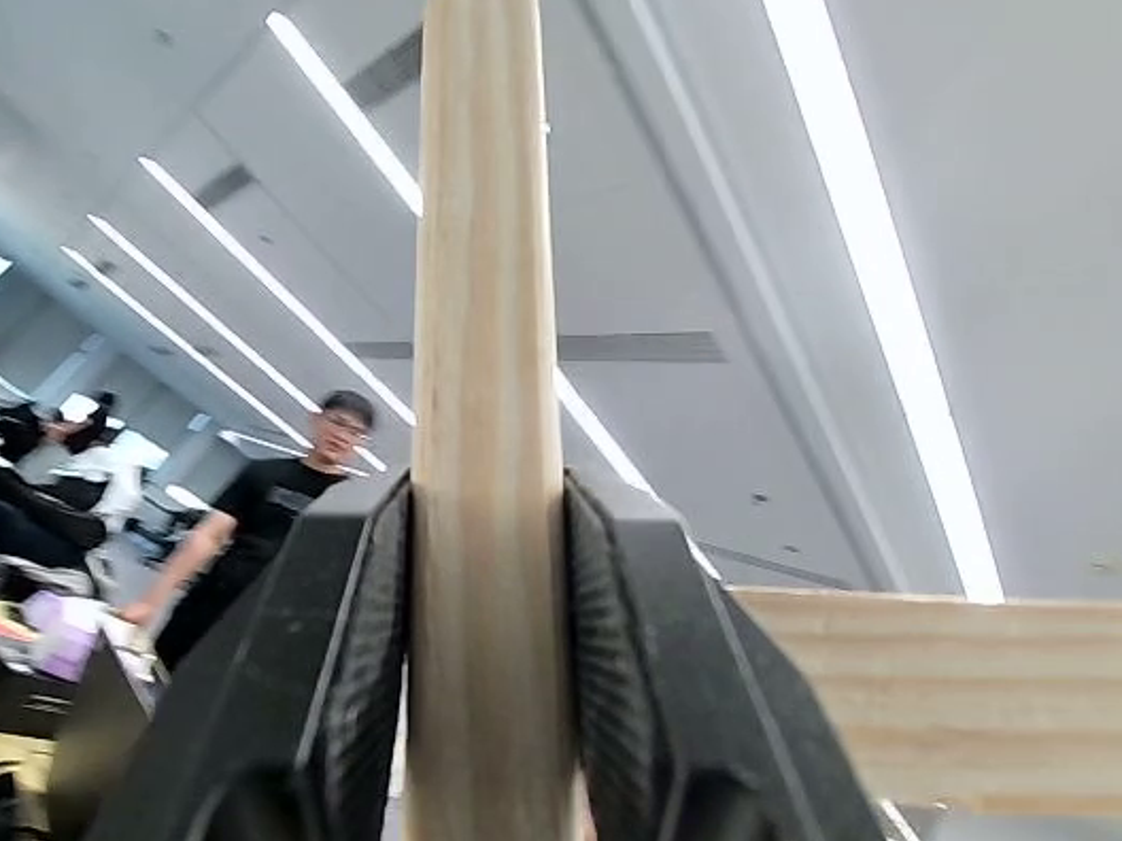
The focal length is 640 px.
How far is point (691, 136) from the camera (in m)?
1.940
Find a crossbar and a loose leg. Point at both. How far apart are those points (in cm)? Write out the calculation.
Crossbar: at (963, 701), depth ~ 10.4 cm
Loose leg: at (489, 260), depth ~ 10.6 cm
Offset across the image ~ 10.5 cm
Depth offset = 10.6 - 10.4 = 0.2 cm
Distance = sqrt(offset across the image**2 + depth offset**2) = sqrt(10.5**2 + 0.2**2) = 10.5 cm
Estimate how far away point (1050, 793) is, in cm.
10.0
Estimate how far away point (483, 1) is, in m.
0.122
